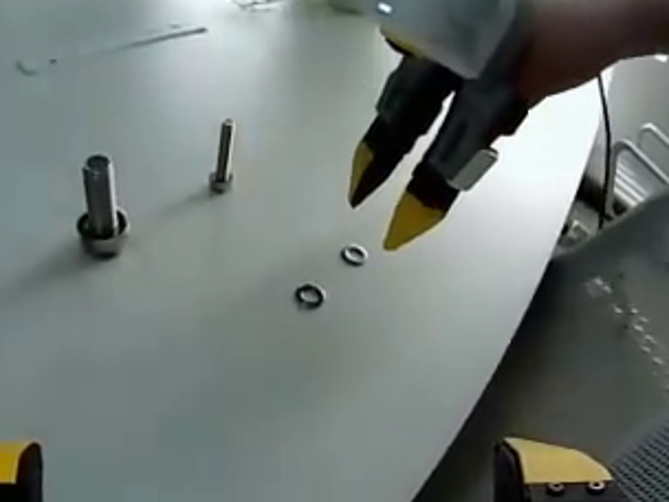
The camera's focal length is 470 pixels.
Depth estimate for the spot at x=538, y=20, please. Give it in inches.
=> It's 8.8 inches away.
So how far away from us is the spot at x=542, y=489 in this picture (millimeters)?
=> Estimated at 84 millimeters.
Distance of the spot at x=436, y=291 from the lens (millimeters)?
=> Looks like 341 millimeters.
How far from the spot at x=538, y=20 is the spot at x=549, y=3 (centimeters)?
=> That's roughly 1.6 centimeters.
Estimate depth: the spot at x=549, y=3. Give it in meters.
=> 0.223 meters from the camera.
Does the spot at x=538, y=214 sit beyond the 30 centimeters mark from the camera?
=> yep
